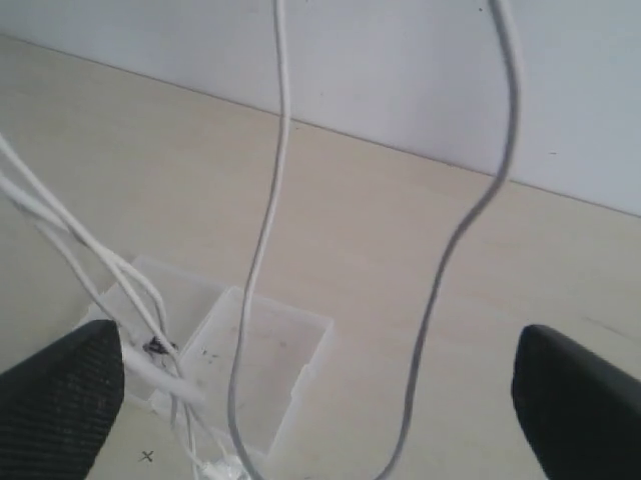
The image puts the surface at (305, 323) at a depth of 39.7 cm.
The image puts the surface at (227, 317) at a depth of 40.4 cm.
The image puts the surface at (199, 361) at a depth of 37.7 cm.
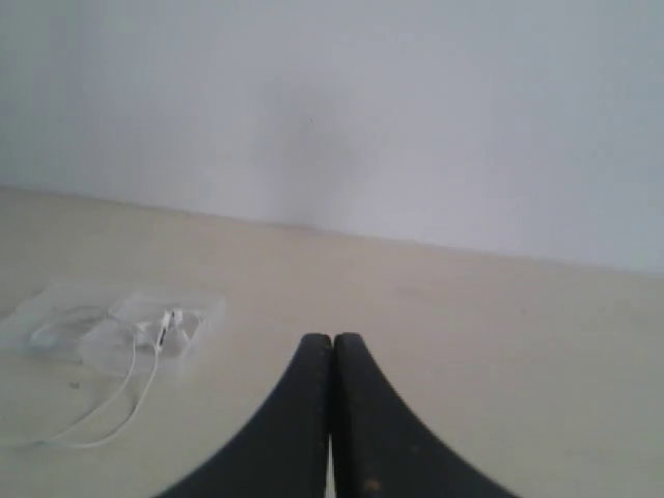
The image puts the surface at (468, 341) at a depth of 49.4 cm.
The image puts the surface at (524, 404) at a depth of 41.8 cm.
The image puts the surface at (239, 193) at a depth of 75.2 cm.
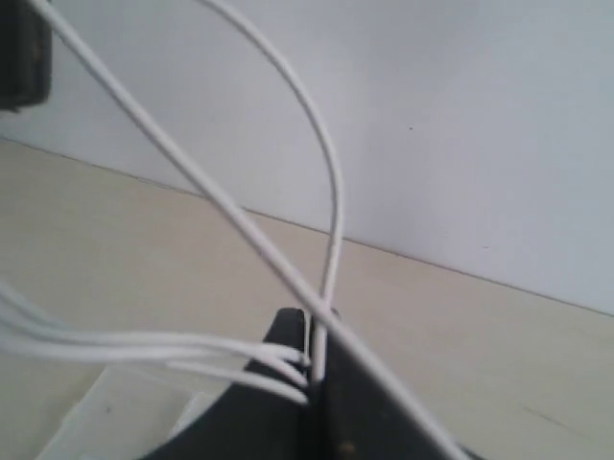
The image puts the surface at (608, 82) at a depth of 35.7 cm.
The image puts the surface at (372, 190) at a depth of 52.0 cm.
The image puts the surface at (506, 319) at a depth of 48.0 cm.
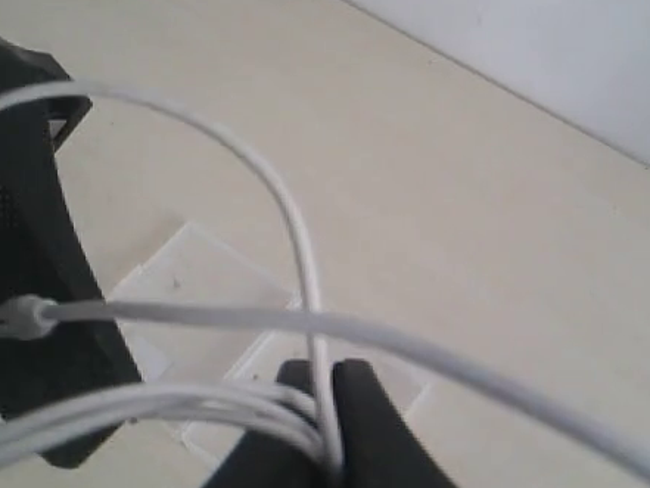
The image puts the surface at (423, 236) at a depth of 48.4 cm.
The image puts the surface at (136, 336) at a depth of 44.0 cm.
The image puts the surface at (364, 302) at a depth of 45.5 cm.
